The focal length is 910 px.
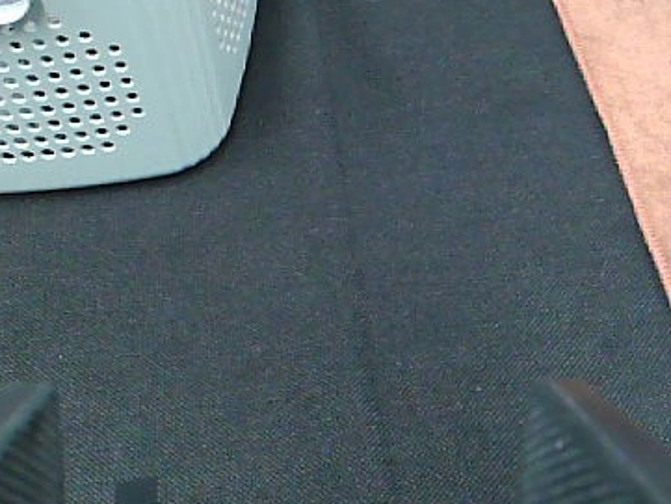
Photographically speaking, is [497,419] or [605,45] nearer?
[497,419]

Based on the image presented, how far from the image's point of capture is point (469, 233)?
43.7 centimetres

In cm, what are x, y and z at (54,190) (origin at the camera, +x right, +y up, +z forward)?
(-14.8, 3.2, 47.6)

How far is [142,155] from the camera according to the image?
454 millimetres

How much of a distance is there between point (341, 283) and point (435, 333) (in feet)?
0.17

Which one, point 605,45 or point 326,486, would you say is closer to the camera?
point 326,486

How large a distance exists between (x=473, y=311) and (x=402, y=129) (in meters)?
0.12

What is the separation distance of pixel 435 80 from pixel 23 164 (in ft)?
0.73

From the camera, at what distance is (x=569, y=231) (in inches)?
17.05

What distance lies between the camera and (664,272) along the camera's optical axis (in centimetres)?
41.3

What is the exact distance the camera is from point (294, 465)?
0.38 meters

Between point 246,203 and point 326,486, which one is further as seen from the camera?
point 246,203

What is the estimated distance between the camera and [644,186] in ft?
1.46

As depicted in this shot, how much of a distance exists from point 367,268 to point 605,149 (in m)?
0.14

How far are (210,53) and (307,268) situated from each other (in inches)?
4.51

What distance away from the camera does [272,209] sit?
455 millimetres

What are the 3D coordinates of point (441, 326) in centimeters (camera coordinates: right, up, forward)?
(4.6, -3.3, 40.8)

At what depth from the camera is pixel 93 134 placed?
43.9cm

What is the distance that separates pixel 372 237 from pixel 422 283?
0.117 ft

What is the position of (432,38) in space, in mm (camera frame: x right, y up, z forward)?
(55, 122, 520)

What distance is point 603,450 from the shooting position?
0.10m
